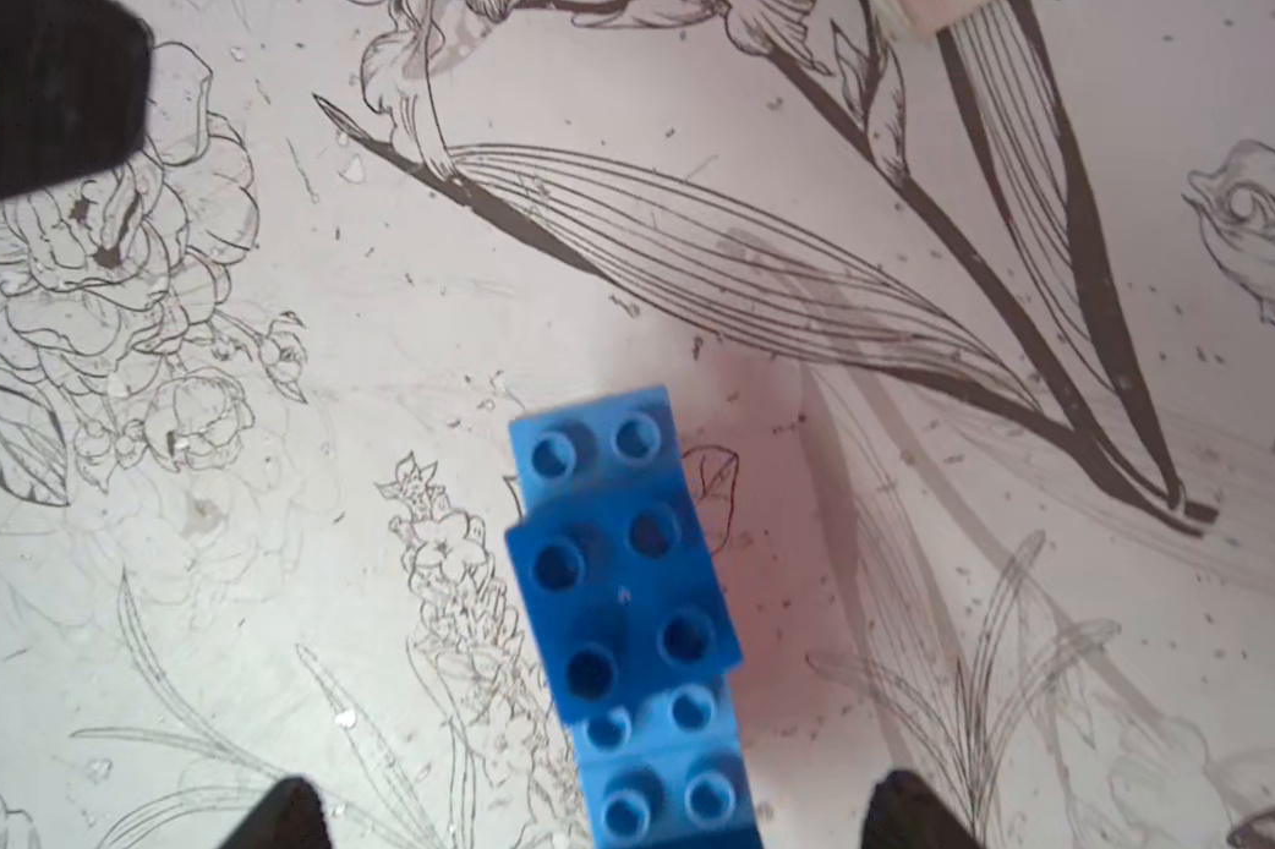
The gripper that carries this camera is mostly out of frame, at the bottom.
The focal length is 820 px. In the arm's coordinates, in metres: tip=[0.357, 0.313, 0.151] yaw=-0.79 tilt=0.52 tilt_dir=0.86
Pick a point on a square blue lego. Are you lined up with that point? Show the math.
Square blue lego: pixel (608, 551)
Going straight down, the gripper lands at: (610, 712)
Offset right in the image: about 0.000 m
Offset up in the image: about 0.023 m
Image right, in the arm's axes = (cos(yaw), sin(yaw)) = (cos(-0.79), sin(-0.79)) = (0.704, -0.710)
Image up, in the arm's axes = (-sin(yaw), cos(yaw)) = (0.710, 0.704)
Move = offset right * image right + offset up * image up = 0.000 * (0.704, -0.710) + 0.023 * (0.710, 0.704) = (0.016, 0.016) m
Goal = tip + move = (0.357, 0.313) + (0.016, 0.016) = (0.373, 0.329) m
Distance to move = sqrt(0.016^2 + 0.016^2) = 0.023 m
Lined up (within 0.02 m)? 0.023 >= 0.02, so no
